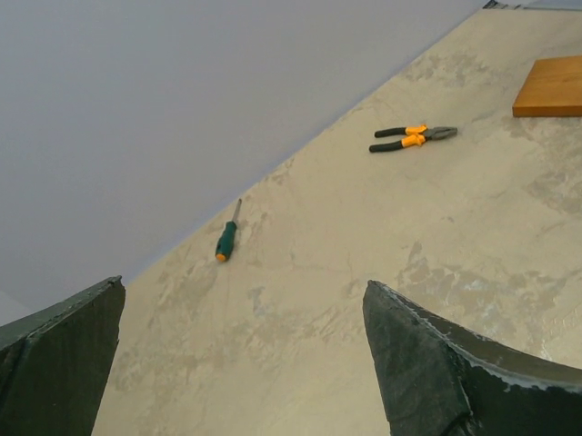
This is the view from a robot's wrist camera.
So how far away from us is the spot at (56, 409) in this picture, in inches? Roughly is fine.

4 inches.

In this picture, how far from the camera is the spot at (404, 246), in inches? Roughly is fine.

22 inches.

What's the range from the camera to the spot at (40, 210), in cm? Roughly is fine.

65 centimeters.

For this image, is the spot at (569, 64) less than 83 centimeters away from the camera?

Yes.

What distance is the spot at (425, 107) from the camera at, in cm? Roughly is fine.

73 centimeters.

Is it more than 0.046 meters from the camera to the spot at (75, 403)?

Yes.

